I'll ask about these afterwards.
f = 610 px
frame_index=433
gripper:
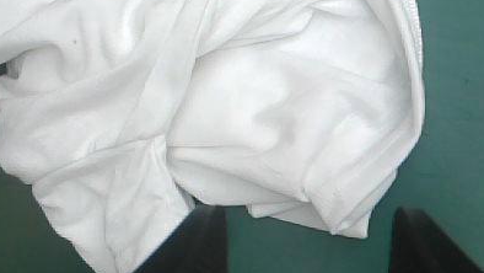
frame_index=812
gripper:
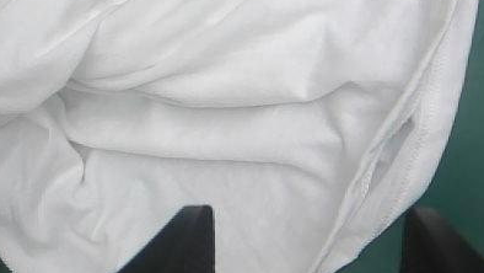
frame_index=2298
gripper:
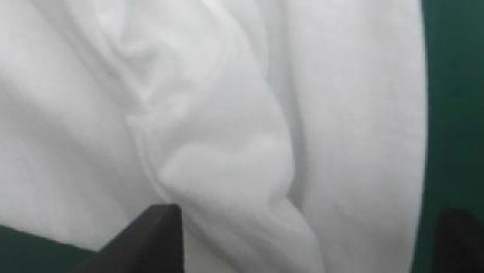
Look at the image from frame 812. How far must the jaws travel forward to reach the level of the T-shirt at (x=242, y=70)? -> About 17.3 cm
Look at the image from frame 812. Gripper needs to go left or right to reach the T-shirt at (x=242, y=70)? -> Left
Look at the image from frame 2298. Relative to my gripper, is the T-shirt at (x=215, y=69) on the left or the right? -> Left
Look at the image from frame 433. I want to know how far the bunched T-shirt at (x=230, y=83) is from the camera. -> About 34.2 cm
